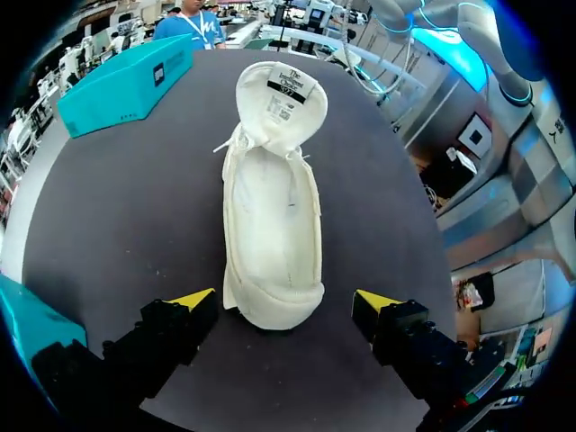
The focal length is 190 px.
**Which is nearer to the camera, would you say: the point at (x=406, y=163) or the point at (x=195, y=150)?**
That's the point at (x=195, y=150).

**In this picture, how far from the camera is the point at (x=370, y=351)? No need to be exact.**
It's 192 mm away.

**Next: the point at (x=393, y=94) or the point at (x=391, y=186), which is closer to the camera?**
The closer one is the point at (x=391, y=186).

**Find the distance between the point at (x=323, y=169) and the camera. No need to be exact.**
I'd say 306 mm.

**the depth at the point at (x=357, y=285)? No need to be exact.**
230 mm.

**Tell me how far it is between the point at (x=406, y=163) and the point at (x=357, y=285). No need to be exact.**
That's roughly 344 mm.

**How long would a straight line from the point at (x=323, y=169) to the point at (x=195, y=150) be? No need to be exact.**
Around 215 mm, point to point.

